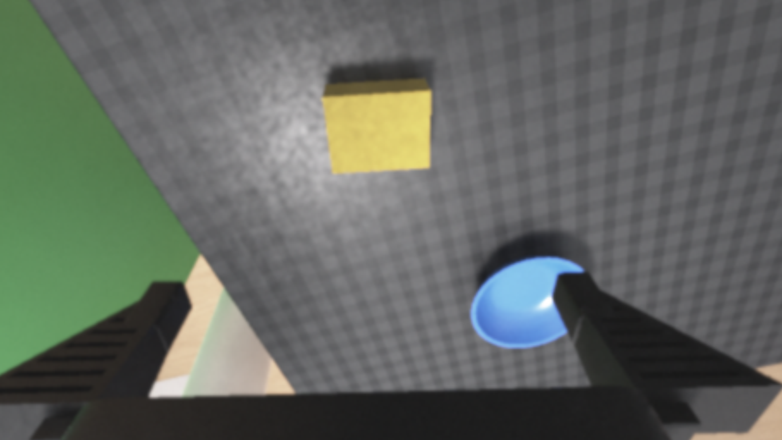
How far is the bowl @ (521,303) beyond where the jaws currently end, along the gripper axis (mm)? Estimated 178 millimetres.
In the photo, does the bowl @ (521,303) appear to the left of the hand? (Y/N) N
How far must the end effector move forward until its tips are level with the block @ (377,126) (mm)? About 147 millimetres, forward only.
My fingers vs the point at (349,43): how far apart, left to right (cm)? From here, 1.4 centimetres to the left.
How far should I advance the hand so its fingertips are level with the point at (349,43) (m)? Something like 0.171 metres.
